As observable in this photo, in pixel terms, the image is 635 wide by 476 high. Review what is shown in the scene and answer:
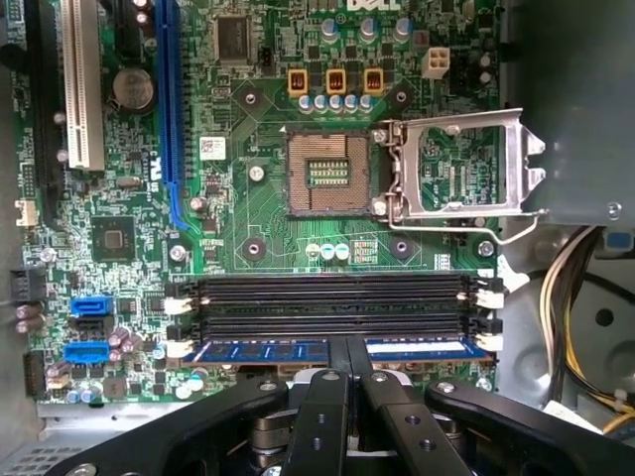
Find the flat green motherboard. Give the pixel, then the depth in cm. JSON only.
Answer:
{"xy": [259, 212], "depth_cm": 19.7}

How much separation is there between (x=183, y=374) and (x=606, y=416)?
0.21 metres

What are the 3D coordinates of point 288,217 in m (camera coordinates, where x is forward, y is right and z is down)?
(0.197, -0.015, -0.013)

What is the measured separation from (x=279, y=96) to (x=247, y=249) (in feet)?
0.25

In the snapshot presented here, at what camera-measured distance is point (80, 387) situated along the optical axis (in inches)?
8.00

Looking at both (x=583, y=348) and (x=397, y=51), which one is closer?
(x=397, y=51)

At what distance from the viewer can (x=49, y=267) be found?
19.9 centimetres

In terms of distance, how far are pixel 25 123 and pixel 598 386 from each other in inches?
13.15

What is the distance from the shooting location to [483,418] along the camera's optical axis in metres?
0.10

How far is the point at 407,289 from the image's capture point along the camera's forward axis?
0.20 m

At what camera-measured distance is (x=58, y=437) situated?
0.674 feet

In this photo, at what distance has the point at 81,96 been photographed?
180 mm

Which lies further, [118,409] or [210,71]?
[118,409]

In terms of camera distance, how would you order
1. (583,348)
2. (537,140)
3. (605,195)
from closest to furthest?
(605,195)
(537,140)
(583,348)

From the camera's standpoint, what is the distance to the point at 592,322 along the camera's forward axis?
212mm

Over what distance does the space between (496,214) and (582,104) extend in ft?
0.17

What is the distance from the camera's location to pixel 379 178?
19.5 centimetres

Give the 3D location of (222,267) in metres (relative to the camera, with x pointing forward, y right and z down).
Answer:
(0.199, -0.049, 0.013)
